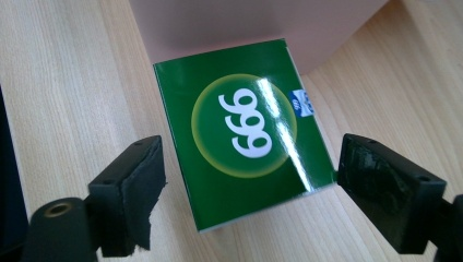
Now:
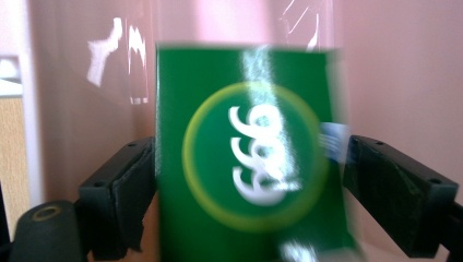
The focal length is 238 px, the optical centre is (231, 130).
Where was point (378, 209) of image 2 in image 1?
on the gripper
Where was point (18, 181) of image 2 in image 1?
[21, 96]
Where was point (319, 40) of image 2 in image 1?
out of view
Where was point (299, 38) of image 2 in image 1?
out of view
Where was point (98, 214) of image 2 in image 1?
on the gripper
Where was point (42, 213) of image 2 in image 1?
on the gripper
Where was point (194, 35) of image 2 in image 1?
out of view
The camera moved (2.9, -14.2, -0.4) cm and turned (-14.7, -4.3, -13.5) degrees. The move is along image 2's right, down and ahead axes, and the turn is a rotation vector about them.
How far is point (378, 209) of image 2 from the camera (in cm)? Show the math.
Match in image 1: it moves with the camera, so can't triangulate
Estimated depth ≈ 8.2 cm
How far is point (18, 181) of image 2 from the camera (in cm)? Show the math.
Match in image 1: (21, 96)
Lens distortion: small
With the camera's turn undone = (21, 96) rotated by (14.7, 4.3, 13.5) degrees = (53, -15)
Shift in y = -15 − 181 = -196 px
Pixels from centre = -15 − 130 = -145 px
Depth = (focal length × move down − pixels from centre × move ahead) / shift = (238 × (-14.2) − (-145) × (-0.4)) / (-196) = (-3379.6 − 58) / (-196) = -3437.6 / (-196) = 17.5 cm
